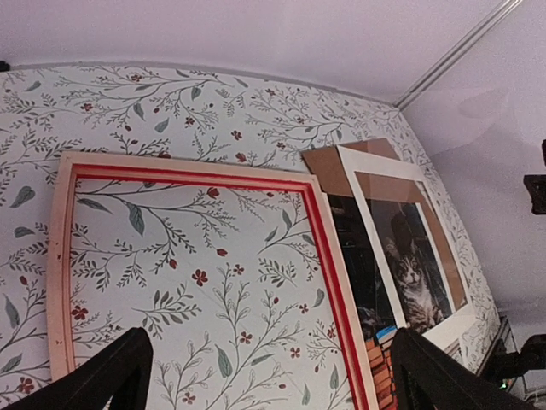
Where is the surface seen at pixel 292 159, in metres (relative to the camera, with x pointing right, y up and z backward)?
(0.033, 0.063, -0.441)

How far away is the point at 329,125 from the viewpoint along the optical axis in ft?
1.778

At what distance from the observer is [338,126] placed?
559 millimetres

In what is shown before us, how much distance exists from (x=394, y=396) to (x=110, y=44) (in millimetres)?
653

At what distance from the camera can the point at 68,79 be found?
309mm

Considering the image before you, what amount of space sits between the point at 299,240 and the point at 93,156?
26.8cm

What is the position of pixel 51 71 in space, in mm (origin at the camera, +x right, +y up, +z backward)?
(-306, 181, -299)

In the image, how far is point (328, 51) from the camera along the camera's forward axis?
54.0cm

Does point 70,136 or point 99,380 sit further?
point 70,136

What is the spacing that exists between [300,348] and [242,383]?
81 mm

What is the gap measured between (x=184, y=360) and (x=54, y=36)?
17.51 inches

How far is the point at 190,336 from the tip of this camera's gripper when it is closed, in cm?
19.5

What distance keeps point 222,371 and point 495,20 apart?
977 mm

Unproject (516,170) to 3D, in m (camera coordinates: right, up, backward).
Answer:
(0.645, 0.080, -0.571)

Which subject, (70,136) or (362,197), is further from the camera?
(362,197)

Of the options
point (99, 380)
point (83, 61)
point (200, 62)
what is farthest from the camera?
point (200, 62)

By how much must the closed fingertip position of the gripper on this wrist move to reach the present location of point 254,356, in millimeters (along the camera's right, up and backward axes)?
(-17, -110, -179)

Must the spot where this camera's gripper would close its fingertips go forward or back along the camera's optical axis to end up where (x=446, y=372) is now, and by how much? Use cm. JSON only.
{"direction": "back", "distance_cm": 3.5}

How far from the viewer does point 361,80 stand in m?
0.669

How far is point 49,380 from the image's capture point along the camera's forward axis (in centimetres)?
16.8

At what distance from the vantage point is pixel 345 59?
57.7 cm

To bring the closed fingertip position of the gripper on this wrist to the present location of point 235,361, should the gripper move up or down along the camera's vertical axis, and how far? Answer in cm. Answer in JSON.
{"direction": "down", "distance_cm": 11.0}

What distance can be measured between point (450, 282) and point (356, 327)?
311 mm

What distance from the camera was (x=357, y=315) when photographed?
35.4 centimetres

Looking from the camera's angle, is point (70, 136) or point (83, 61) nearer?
point (70, 136)

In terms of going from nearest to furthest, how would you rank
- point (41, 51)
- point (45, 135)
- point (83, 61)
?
1. point (45, 135)
2. point (41, 51)
3. point (83, 61)

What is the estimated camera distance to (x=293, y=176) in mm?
395
